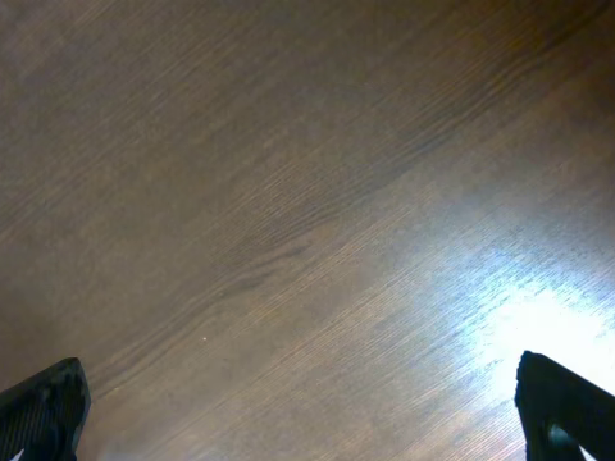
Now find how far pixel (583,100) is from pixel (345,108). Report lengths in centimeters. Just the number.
21.4

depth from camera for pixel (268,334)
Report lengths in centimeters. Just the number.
39.1

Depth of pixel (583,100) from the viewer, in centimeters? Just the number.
38.1

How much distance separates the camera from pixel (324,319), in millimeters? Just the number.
392

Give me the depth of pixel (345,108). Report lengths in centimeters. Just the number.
37.2

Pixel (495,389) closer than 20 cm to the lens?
No.

